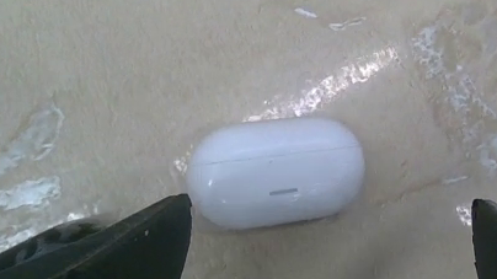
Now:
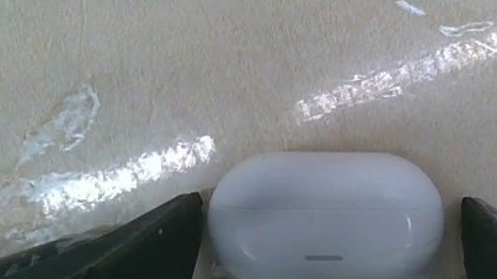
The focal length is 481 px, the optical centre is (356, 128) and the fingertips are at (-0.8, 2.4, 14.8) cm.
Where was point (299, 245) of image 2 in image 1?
[263, 185]
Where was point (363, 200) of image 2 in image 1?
[303, 148]
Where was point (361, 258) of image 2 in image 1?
[310, 188]
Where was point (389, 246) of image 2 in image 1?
[329, 176]
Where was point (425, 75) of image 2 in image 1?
[324, 60]
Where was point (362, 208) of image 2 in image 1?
[303, 153]
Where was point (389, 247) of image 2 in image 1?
[329, 177]
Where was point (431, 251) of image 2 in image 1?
[358, 177]
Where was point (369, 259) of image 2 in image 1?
[317, 188]
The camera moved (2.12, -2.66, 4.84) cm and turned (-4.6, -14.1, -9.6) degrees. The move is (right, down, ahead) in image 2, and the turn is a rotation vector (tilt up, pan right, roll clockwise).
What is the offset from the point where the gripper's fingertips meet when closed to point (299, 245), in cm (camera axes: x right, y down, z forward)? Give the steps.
Same point in image 1: (263, 185)
Lens distortion: small
Without the rotation = (263, 185) rotated by (4.6, 14.1, 9.6) degrees = (377, 139)
Disparity in y = 139 - 245 = -106 px
Pixels from centre = 139 - 128 = 11 px
Depth = (focal length · move down - pixels from centre · move ahead) / disparity = (481 · (-2.66) - 11 · 4.84) / (-106) = (-1279.46 - 53.24) / (-106) = -1332.7 / (-106) = 12.6 cm
Right of the camera = (x - centre x) · depth / focal length = (299 - 356) · 12.6 / 481 = -1.5 cm
Down from the camera = (y - centre y) · depth / focal length = (245 - 128) · 12.6 / 481 = 3.1 cm
From the fingertips = (right, down, depth) - fingertips = (-1.5, 3.1, 12.6) - (-0.8, 2.4, 14.8) = (-0.7, 0.7, -2.2) cm
Would closing now pinch that exact spot? maybe
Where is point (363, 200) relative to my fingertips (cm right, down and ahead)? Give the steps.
Same point in image 1: (303, 148)
Lens distortion: small
Without the rotation = (303, 148) rotated by (4.6, 14.1, 9.6) degrees = (422, 110)
Disparity in y = 110 - 200 = -90 px
Pixels from centre = 110 - 128 = -18 px
Depth = (focal length · move down - pixels from centre · move ahead) / disparity = (481 · (-2.66) - (-18) · 4.84) / (-90) = (-1279.46 - (-87.12)) / (-90) = -1192.34 / (-90) = 13.2 cm
Right of the camera = (x - centre x) · depth / focal length = (363 - 356) · 13.2 / 481 = 0.2 cm
Down from the camera = (y - centre y) · depth / focal length = (200 - 128) · 13.2 / 481 = 2.0 cm
From the fingertips = (right, down, depth) - fingertips = (0.2, 2.0, 13.2) - (-0.8, 2.4, 14.8) = (1.0, -0.4, -1.6) cm
Would closing now pinch that exact spot? maybe
